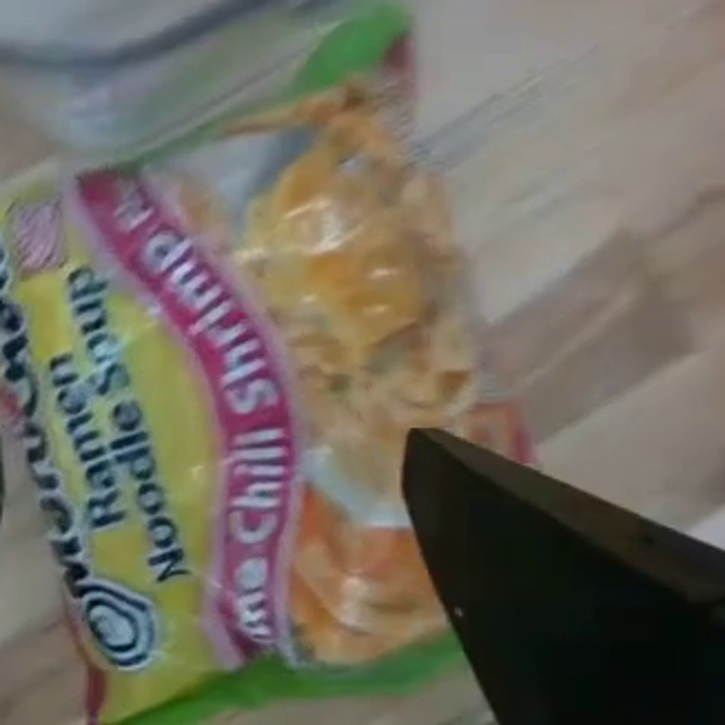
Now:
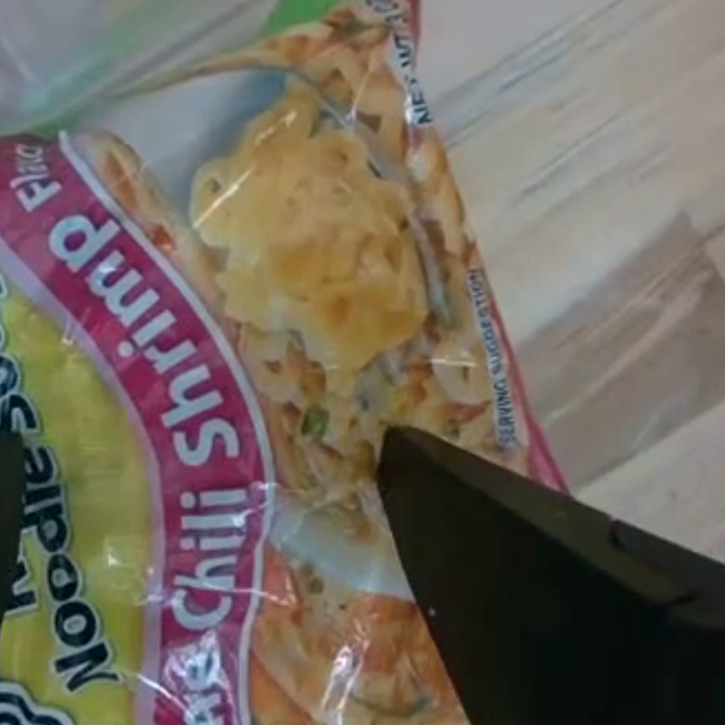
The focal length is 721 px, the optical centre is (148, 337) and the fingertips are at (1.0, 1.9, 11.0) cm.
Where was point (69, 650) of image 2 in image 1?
[158, 551]
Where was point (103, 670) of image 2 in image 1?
[181, 567]
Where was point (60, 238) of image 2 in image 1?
[151, 249]
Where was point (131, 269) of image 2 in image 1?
[200, 272]
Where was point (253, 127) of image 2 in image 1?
[288, 171]
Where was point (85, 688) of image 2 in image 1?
[168, 581]
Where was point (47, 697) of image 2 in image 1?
[140, 586]
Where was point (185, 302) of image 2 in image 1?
[239, 296]
